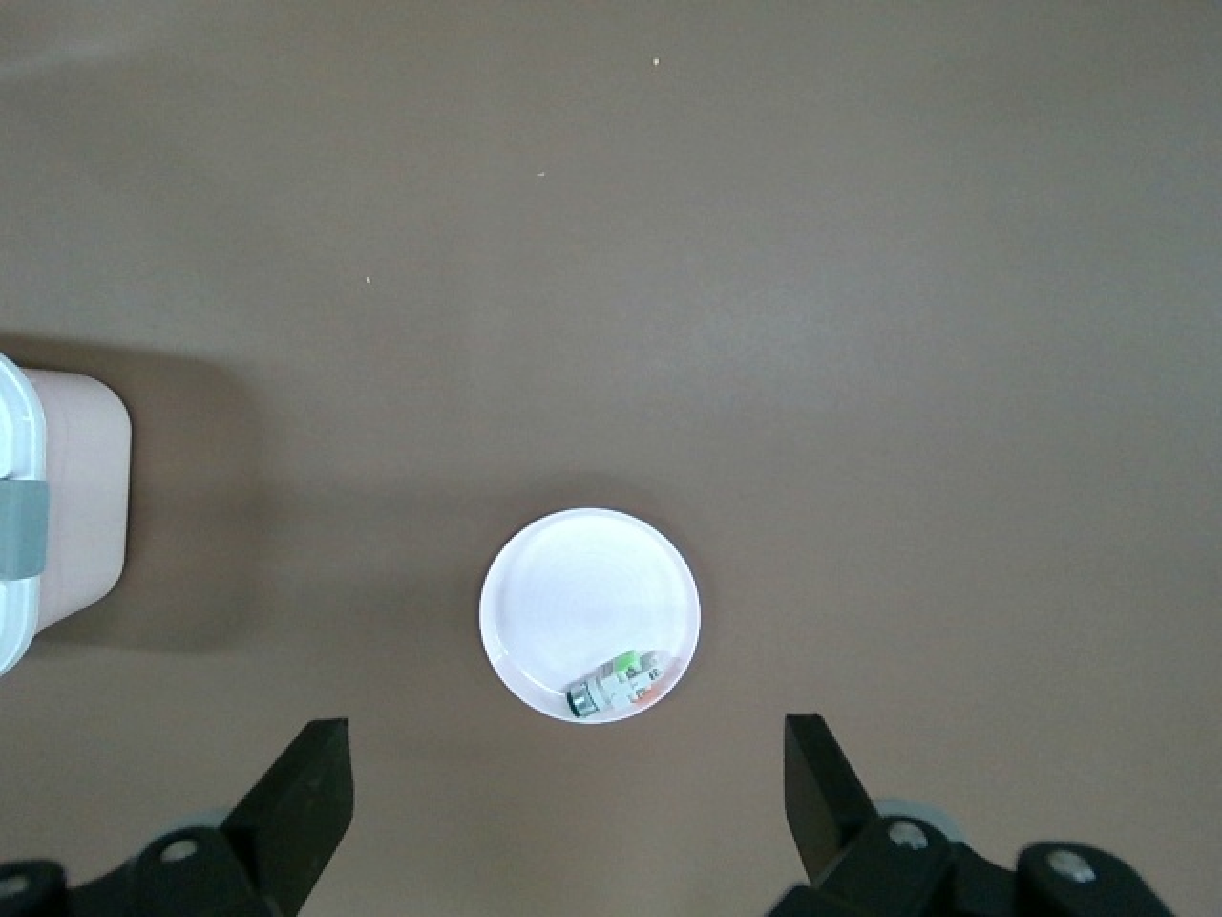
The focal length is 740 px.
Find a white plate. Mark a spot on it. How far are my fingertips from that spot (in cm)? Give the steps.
Where the fingertips would meet: at (566, 730), depth ≈ 16.4 cm
White plate: at (587, 587), depth ≈ 63.0 cm
Forward = object depth - fingertip depth = 63.0 - 16.4 = 46.6 cm
Right of the fingertips ≈ -1.3 cm
Down from the fingertips ≈ 4.7 cm
Distance = √(forward² + right² + down²) = √(46.6² + (-1.3)² + 4.7²) = 46.9 cm
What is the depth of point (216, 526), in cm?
62.9
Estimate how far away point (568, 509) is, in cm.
62.5
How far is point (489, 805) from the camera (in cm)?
64.7
